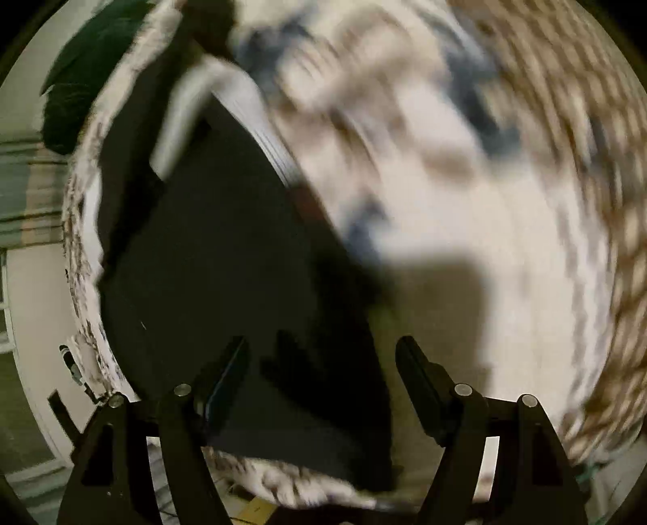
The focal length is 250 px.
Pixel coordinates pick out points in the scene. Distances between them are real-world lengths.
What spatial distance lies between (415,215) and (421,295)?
0.048 metres

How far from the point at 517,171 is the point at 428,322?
0.108 m

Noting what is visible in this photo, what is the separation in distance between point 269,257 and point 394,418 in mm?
155

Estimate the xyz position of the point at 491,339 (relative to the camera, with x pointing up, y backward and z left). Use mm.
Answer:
(-41, -127, -106)

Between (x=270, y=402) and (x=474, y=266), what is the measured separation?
194 millimetres

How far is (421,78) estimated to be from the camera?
110 millimetres

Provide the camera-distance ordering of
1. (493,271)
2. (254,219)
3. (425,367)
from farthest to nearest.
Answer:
(254,219), (493,271), (425,367)

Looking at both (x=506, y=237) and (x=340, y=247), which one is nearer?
(x=506, y=237)

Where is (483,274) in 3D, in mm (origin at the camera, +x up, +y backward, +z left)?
(0, -125, -94)

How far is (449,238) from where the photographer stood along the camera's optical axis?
0.132 meters

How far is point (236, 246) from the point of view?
188 millimetres

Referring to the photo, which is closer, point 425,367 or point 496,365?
point 425,367

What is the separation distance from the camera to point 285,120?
6.18 inches

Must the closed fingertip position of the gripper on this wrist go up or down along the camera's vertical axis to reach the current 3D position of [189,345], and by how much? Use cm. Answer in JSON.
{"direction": "down", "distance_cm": 4.1}

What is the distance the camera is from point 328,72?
0.430 feet

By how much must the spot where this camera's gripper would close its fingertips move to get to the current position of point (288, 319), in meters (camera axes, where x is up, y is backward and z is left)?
(0.003, -0.050, 0.025)

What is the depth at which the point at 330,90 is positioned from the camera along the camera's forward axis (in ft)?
0.450

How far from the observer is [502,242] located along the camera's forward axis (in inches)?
4.61

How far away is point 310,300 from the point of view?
171mm

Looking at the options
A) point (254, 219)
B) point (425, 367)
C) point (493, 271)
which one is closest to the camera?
point (425, 367)

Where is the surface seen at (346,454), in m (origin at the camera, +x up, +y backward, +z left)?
(-0.164, -0.183, -0.022)

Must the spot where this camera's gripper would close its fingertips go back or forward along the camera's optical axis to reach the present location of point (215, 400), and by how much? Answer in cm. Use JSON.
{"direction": "back", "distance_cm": 5.7}

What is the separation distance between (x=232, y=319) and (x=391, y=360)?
132 mm

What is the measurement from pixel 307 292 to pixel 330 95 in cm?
13.9

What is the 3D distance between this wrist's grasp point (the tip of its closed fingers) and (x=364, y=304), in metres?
0.042

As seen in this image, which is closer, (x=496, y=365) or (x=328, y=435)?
(x=496, y=365)

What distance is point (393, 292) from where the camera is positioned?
15.0cm
